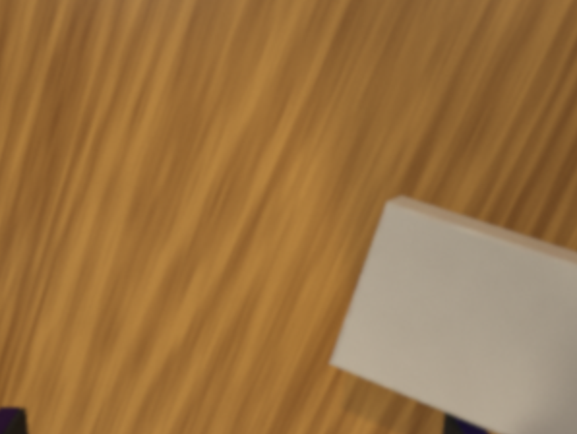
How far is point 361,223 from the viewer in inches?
7.31

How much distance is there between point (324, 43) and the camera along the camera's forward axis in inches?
7.28

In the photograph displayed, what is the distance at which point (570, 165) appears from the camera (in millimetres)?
170

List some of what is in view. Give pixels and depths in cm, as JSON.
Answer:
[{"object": "block", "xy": [510, 332], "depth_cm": 13.4}]

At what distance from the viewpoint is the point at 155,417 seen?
0.21 meters

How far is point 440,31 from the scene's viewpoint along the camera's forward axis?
177 mm

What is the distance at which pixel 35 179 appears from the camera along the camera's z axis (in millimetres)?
215

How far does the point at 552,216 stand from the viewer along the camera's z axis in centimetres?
17.2
